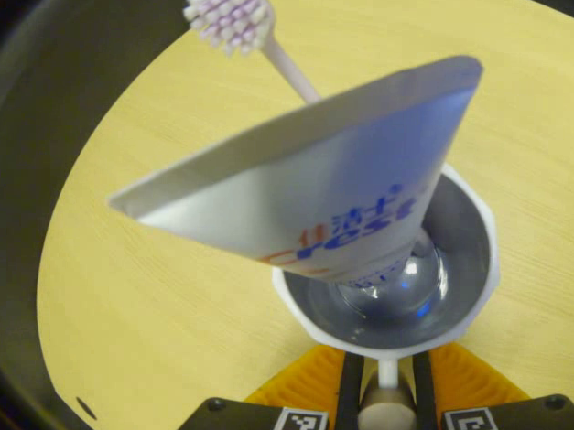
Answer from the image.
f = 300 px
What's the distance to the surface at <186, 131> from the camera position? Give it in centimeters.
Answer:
It's 35 centimeters away.
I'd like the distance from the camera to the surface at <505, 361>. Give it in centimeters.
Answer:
About 15 centimeters from the camera.
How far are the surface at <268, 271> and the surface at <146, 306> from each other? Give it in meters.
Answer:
I get 0.17 meters.
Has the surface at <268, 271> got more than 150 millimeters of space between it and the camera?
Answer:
yes
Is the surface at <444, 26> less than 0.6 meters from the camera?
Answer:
yes
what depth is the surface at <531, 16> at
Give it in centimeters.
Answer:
Its depth is about 23 centimeters.
